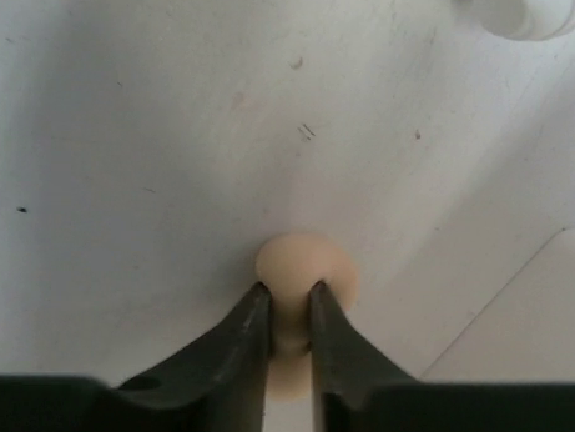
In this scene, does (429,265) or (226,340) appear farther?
(429,265)

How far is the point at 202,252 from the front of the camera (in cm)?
14.1

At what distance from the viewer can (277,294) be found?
0.141 m

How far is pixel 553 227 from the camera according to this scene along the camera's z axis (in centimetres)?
24.3

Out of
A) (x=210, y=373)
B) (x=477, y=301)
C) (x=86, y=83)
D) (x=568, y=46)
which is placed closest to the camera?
(x=210, y=373)

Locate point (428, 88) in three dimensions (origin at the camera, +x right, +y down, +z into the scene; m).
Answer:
(0.045, -0.041, 0.156)

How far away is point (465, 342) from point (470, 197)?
8.6cm

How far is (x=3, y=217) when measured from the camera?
0.361 feet

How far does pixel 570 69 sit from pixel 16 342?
212 millimetres

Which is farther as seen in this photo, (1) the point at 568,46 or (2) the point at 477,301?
(2) the point at 477,301

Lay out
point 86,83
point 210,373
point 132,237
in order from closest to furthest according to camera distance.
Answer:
point 210,373 < point 86,83 < point 132,237

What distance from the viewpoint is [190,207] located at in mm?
133

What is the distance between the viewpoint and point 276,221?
0.491 feet

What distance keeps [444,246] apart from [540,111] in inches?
2.60

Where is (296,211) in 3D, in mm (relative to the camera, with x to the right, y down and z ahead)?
(3, -1, 152)

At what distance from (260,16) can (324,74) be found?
25 millimetres

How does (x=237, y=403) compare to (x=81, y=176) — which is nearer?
(x=237, y=403)

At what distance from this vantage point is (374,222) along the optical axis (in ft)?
0.567

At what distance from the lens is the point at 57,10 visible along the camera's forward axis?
9.8cm

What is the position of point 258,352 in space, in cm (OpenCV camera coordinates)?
(-0.6, 3.1, 10.9)

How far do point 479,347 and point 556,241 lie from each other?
0.227ft

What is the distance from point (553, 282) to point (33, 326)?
223 millimetres

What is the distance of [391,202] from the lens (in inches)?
6.78
